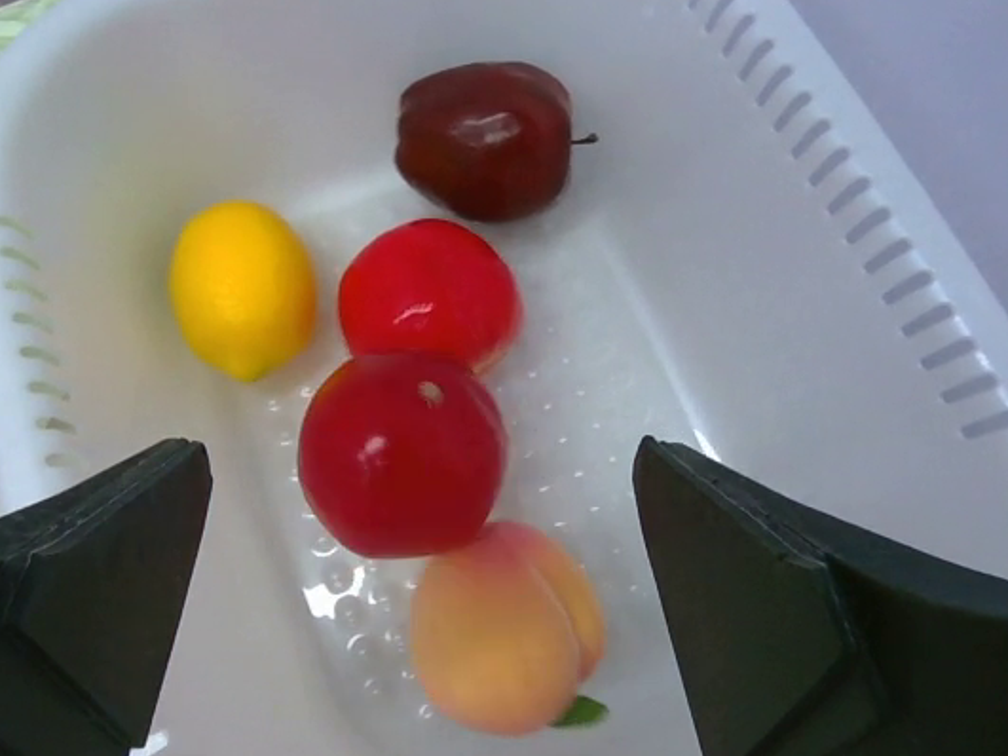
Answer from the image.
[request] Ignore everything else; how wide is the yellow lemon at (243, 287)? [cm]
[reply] The yellow lemon at (243, 287): about 6.5 centimetres.
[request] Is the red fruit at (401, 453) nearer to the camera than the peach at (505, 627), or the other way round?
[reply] The red fruit is closer to the camera.
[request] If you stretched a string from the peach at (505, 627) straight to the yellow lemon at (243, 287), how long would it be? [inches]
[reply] I get 6.9 inches.
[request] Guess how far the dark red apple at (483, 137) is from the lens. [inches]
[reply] I'd say 13.0 inches.
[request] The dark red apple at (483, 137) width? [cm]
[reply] That'd be about 8.2 centimetres.
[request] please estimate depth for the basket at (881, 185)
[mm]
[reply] That's 235 millimetres.
